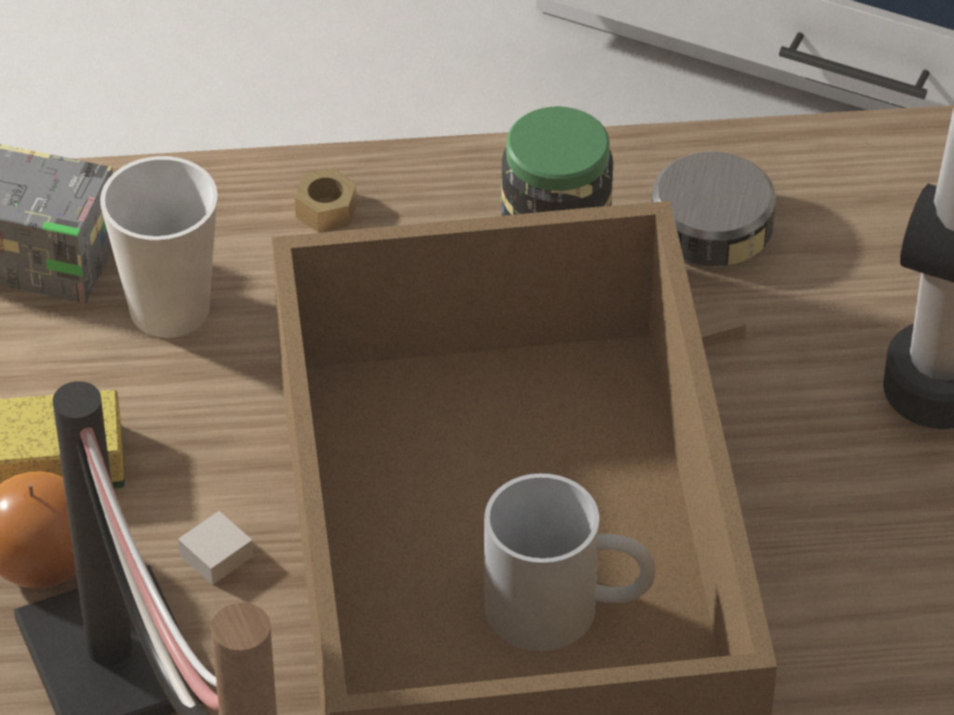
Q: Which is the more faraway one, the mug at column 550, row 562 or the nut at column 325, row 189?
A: the nut
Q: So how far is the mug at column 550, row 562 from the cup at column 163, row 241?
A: 0.36m
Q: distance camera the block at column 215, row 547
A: 2.21m
